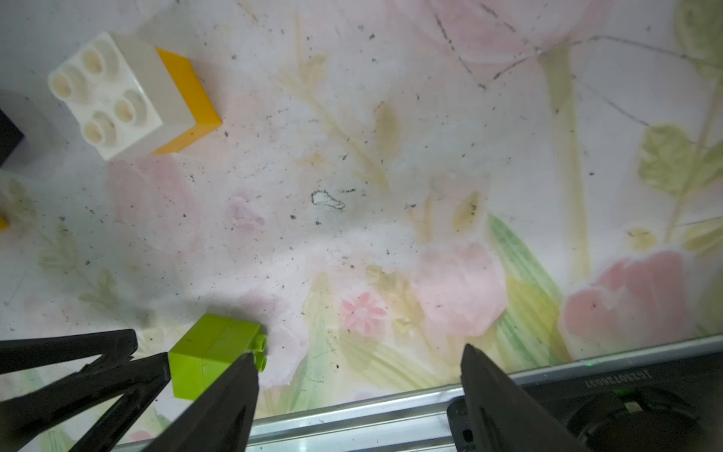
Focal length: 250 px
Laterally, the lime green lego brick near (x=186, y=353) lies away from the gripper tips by 0.096m left.
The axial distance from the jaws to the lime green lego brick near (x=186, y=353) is 0.033m.
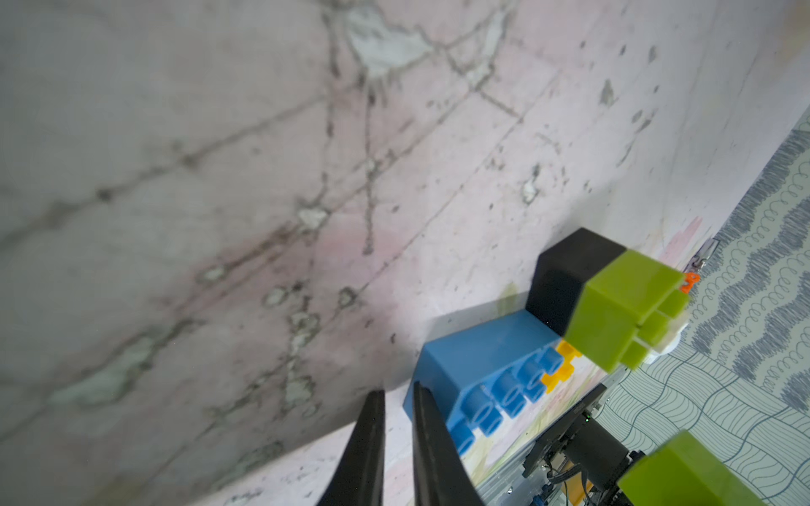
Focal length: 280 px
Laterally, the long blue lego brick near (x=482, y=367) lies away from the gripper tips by 0.027m right.
